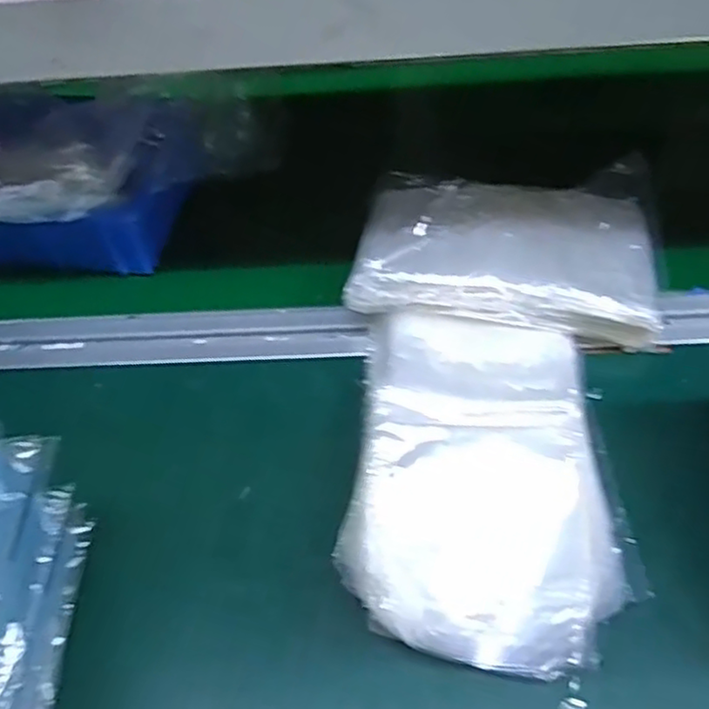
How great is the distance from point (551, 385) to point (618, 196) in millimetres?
160

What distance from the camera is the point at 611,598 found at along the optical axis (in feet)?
1.069

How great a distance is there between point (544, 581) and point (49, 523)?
23.7 centimetres

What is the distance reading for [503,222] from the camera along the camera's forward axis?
1.458 feet

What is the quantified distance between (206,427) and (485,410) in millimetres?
160

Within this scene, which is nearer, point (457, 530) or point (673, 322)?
point (457, 530)

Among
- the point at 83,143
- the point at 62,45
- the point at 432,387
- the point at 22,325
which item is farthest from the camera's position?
the point at 22,325

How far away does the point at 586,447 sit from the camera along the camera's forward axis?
1.239 ft

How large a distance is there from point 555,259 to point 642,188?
0.095 metres

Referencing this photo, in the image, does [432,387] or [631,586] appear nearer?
[631,586]

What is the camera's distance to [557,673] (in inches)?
12.17

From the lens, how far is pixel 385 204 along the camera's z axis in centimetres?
45.8

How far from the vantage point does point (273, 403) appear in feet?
1.353

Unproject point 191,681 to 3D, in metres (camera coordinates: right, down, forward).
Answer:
(-0.081, 0.162, 0.343)

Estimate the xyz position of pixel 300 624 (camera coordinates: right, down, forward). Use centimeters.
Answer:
(-2.7, 13.3, 34.2)

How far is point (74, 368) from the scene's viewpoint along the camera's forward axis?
18.53 inches

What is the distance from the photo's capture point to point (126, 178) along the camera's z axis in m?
0.427

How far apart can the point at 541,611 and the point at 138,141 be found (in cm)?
34.5

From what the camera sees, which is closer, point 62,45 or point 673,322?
point 62,45

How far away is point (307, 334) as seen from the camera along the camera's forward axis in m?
0.462

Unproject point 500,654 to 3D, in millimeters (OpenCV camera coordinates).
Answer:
(66, 137, 315)

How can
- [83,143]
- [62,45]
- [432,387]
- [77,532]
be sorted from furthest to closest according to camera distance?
[83,143], [432,387], [77,532], [62,45]

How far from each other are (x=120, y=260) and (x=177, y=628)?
0.816 ft
